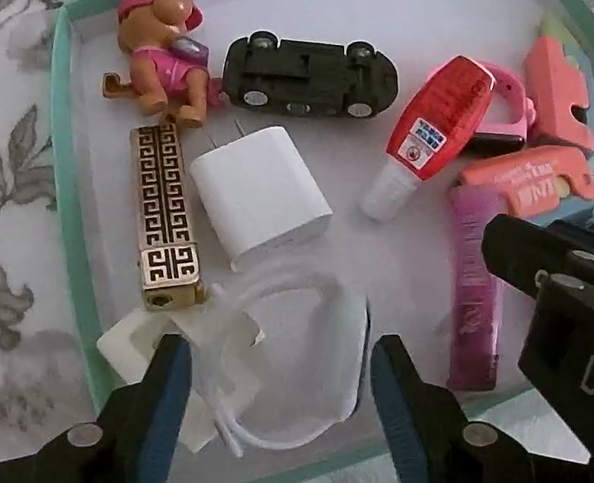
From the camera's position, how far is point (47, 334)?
174 mm

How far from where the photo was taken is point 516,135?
0.634 ft

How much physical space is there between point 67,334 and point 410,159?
15.5cm

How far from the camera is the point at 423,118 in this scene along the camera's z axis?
17.1 centimetres

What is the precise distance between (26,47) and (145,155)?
5.04 inches

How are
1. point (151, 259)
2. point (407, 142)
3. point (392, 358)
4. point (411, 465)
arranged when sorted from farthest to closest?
point (407, 142), point (151, 259), point (392, 358), point (411, 465)

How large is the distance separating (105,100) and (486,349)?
0.652 feet

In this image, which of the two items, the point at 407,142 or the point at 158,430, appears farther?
the point at 407,142

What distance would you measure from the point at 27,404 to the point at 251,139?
14.4 centimetres

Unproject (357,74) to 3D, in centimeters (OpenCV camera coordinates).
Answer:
(2.6, -7.1, 19.0)

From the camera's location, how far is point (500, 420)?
174 mm

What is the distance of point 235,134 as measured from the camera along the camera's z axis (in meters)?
0.20

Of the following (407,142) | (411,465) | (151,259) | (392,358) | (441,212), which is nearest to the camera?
(411,465)

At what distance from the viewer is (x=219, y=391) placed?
133 millimetres

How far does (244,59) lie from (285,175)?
0.06 m

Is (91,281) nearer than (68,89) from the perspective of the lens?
Yes

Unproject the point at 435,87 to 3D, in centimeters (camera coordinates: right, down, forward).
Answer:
(5.4, -6.0, 17.1)

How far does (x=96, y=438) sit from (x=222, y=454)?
0.332 ft

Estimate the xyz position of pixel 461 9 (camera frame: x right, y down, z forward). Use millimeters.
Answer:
(97, -133, 235)

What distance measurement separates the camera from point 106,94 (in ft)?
0.63

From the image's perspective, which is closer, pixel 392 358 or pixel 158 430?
pixel 158 430

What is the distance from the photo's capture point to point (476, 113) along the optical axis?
0.17 metres

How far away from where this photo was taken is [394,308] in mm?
184
